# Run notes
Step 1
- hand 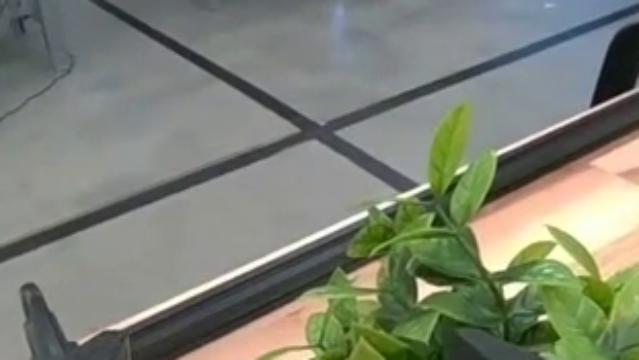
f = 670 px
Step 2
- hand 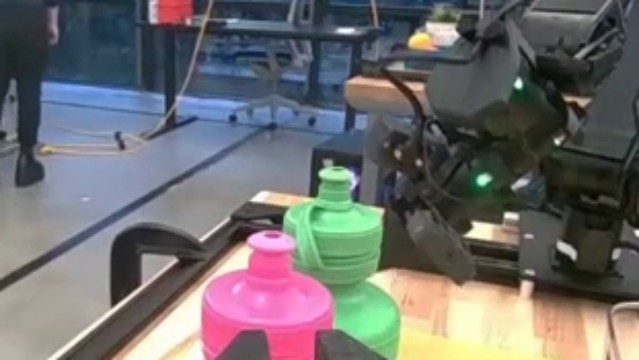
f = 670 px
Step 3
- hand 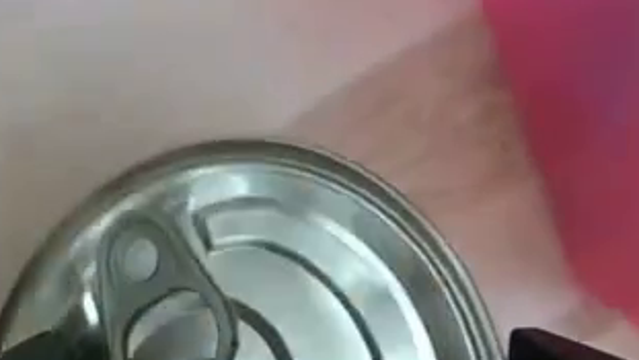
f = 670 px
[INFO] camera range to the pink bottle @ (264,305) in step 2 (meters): 0.2
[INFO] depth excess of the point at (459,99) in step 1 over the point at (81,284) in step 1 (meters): 0.9
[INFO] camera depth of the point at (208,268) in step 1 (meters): 1.7
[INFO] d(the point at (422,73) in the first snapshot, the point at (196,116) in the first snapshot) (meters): 0.9
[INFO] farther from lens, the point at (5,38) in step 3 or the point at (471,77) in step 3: point at (471,77) in step 3
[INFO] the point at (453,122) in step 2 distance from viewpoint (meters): 0.5
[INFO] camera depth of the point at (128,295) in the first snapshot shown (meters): 1.6
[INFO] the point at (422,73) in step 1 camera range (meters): 2.8
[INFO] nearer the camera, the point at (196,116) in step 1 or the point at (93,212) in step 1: point at (93,212) in step 1
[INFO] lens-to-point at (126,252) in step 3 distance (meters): 0.1
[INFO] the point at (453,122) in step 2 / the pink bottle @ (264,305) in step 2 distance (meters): 0.3
